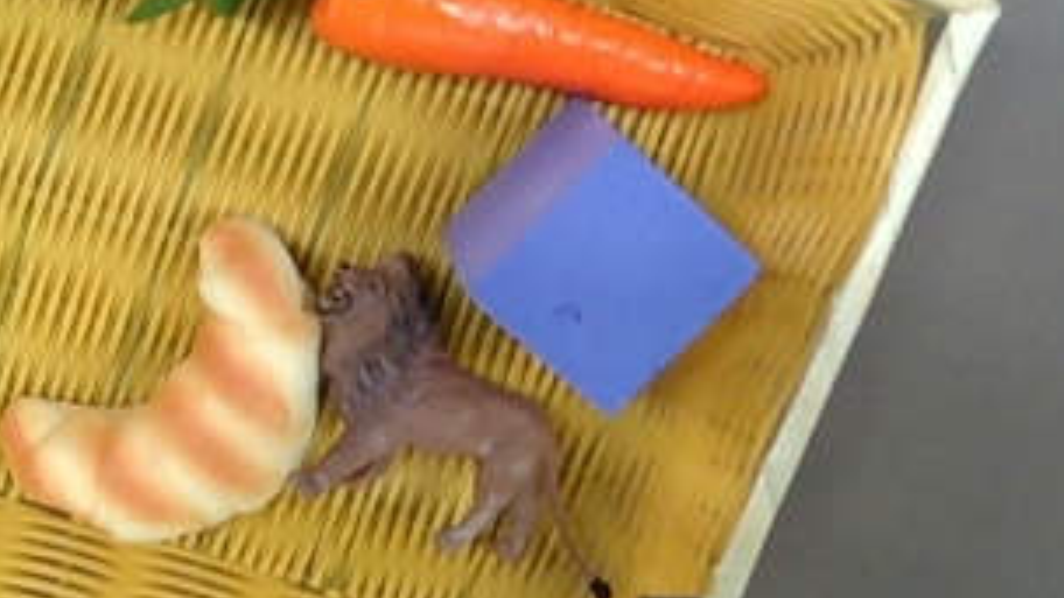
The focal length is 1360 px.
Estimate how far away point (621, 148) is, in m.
0.37
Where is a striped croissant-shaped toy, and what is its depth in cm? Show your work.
Location: (194, 459)
Edges: (71, 513), (311, 299)
Span in the image = √((311 - 71)² + (513 - 299)²) = 322 px
Actual span ≈ 10.3 cm
Distance = focal length · actual span / span in the image = 1360 · 10.3 / 322 = 43.5 cm
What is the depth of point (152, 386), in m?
0.45
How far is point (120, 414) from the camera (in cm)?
43.5
